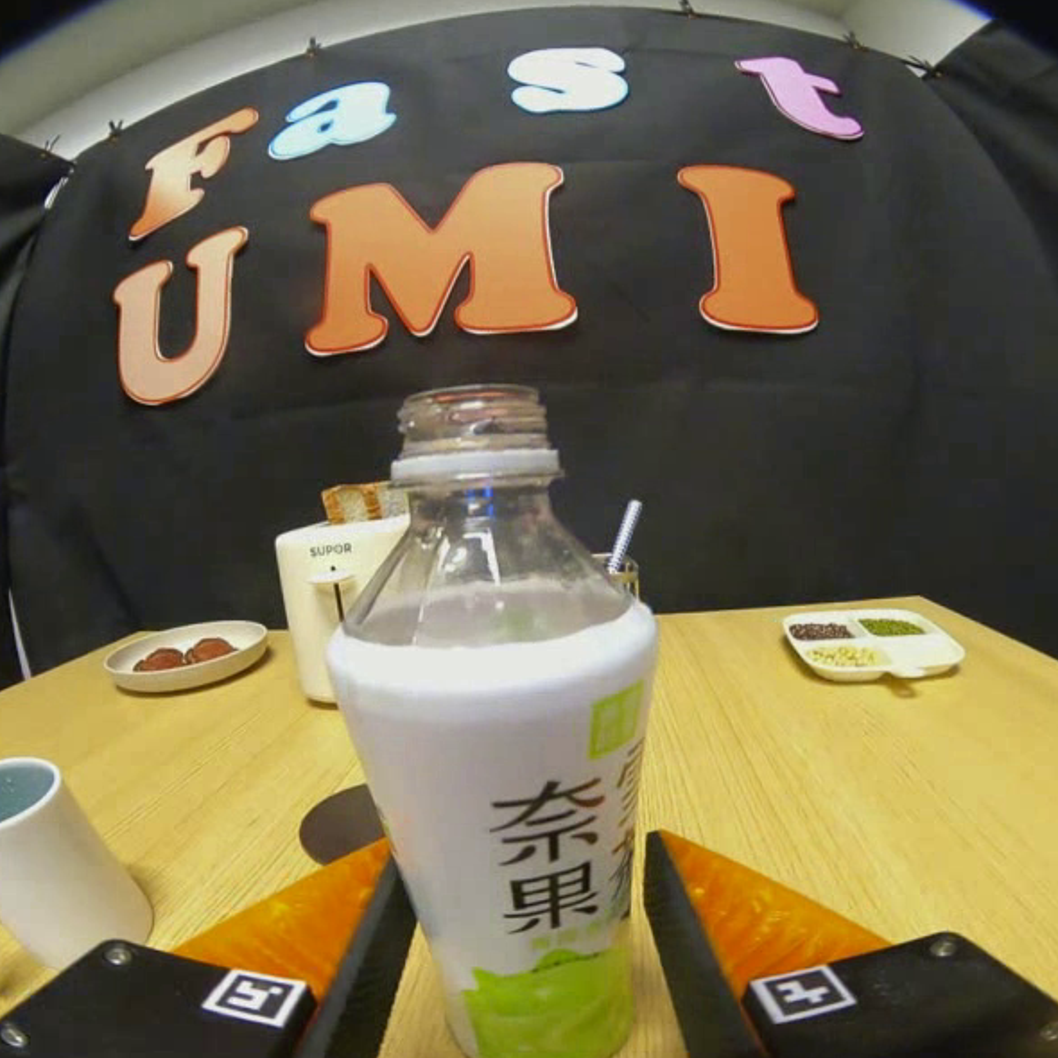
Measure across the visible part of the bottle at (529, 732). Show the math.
Actual size ≈ 5.2 cm
Opposite edges: (345, 720), (644, 740)
Size in the image = √((644 - 345)² + (740 - 720)²) = 300 px
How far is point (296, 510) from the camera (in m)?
0.71
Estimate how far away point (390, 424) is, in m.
0.66
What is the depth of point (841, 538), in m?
0.65
